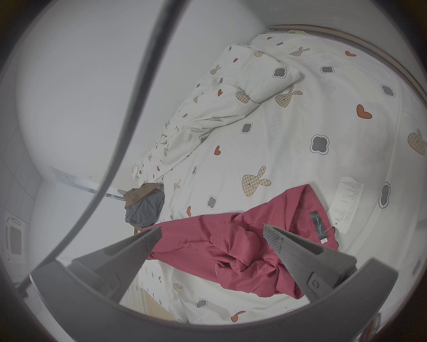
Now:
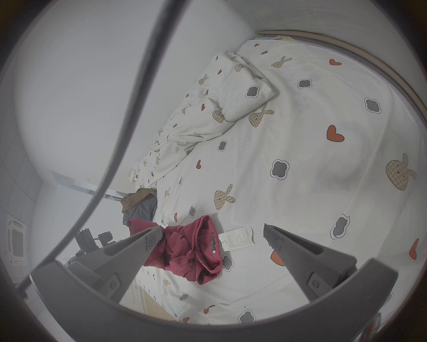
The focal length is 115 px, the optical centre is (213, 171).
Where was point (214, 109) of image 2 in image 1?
[237, 90]
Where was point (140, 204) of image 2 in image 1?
[145, 200]
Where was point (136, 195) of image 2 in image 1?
[141, 190]
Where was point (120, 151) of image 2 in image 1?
[123, 145]
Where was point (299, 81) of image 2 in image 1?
[321, 67]
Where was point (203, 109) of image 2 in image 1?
[220, 94]
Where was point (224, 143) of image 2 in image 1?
[249, 125]
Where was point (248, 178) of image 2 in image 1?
[285, 157]
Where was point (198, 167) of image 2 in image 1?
[217, 153]
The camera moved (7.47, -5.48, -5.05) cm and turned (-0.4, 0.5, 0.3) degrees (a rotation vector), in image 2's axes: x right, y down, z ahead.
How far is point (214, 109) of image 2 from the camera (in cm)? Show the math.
Same point in image 1: (237, 90)
Lens distortion: too large to triangulate
Depth by eye: about 39.3 cm
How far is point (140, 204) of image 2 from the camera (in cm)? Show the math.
Same point in image 1: (145, 200)
Lens distortion: too large to triangulate
Depth by eye: about 71.3 cm
